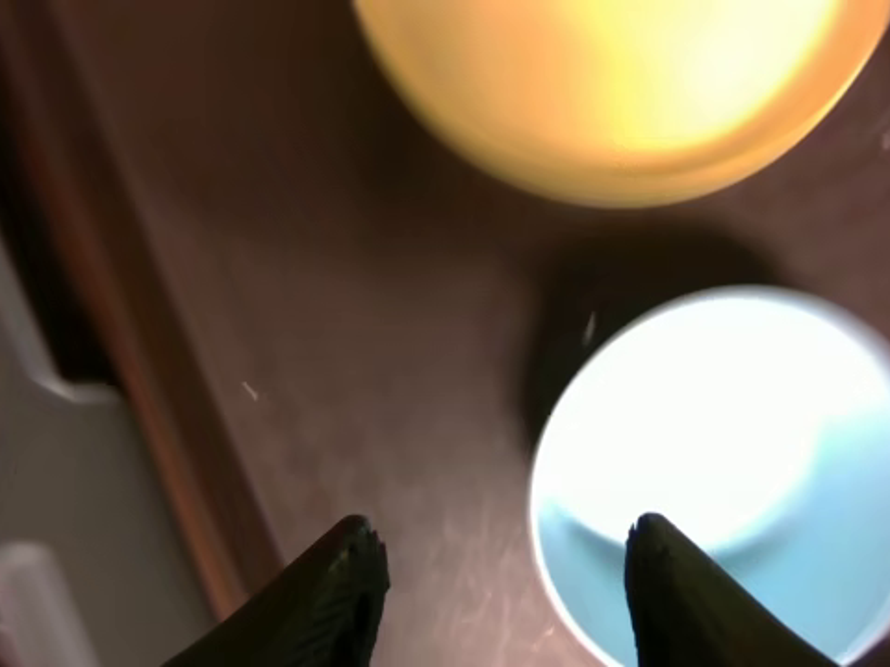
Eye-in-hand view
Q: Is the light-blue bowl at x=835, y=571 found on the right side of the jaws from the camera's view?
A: Yes.
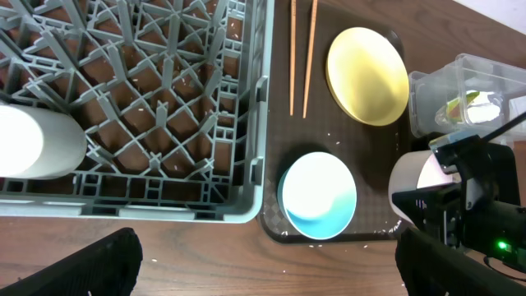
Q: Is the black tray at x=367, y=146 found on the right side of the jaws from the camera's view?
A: Yes.
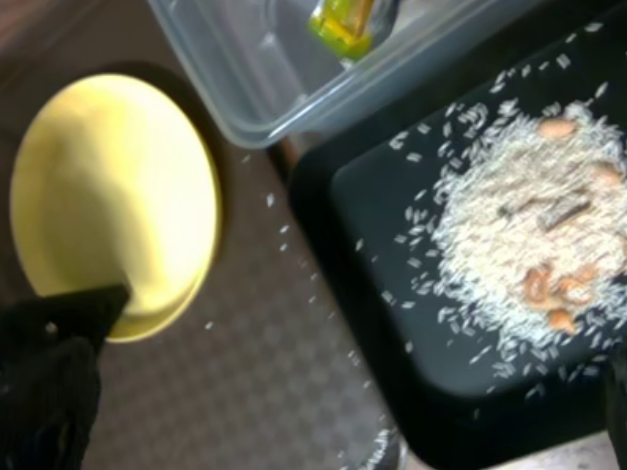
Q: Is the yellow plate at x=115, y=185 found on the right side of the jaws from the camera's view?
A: No.
